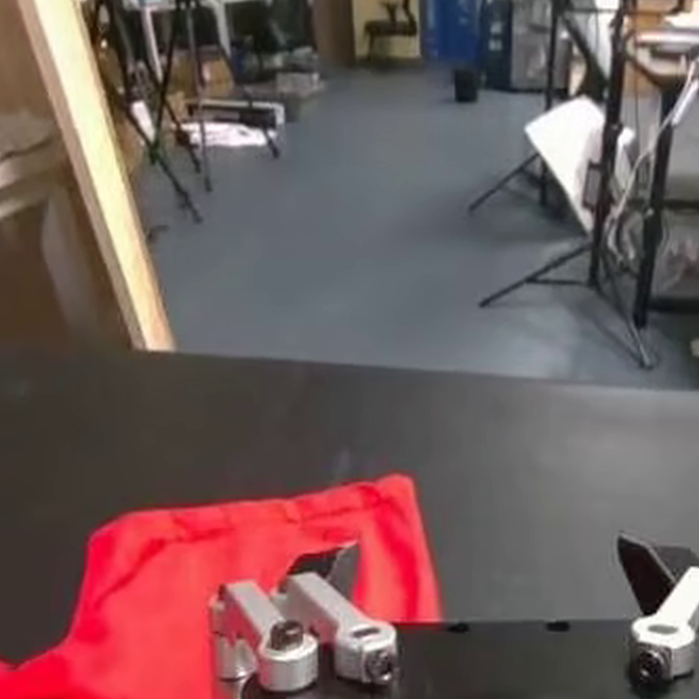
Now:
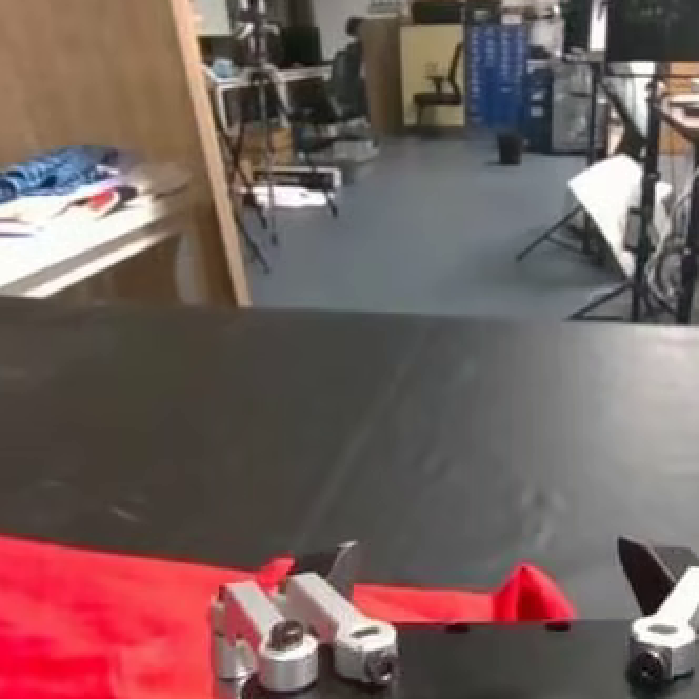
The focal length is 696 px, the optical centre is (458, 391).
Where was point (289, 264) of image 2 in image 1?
[222, 213]
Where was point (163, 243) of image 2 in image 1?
[16, 215]
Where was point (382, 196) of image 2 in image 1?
[327, 136]
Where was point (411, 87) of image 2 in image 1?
[363, 14]
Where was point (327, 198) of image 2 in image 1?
[267, 138]
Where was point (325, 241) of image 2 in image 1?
[263, 186]
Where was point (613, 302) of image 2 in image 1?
[571, 264]
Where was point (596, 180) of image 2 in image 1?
[555, 126]
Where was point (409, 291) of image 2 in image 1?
[353, 245]
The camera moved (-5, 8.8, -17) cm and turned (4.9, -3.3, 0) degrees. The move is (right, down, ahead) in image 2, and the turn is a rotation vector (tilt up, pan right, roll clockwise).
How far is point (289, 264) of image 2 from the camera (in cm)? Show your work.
In image 1: (222, 213)
Lens distortion: small
Corrected for the turn = (222, 213) rotated by (-4.9, 3.3, 0) degrees = (270, 278)
Disparity in x = 270 - 289 = -19 px
Pixels from centre = 270 - 458 = -188 px
Depth = (focal length * move right - pixels from centre * move ahead) / disparity = (696 * (-5) - (-188) * (-17)) / (-19) = (-3480 - 3196) / (-19) = -6676 / (-19) = 351.4 cm
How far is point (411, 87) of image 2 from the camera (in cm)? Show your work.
In image 1: (363, 14)
Lens distortion: small
Corrected for the turn = (363, 14) rotated by (-4.9, 3.3, 0) degrees = (407, 90)
Disparity in x = 407 - 411 = -4 px, too small to triangulate
Depth by eye: about 673.2 cm
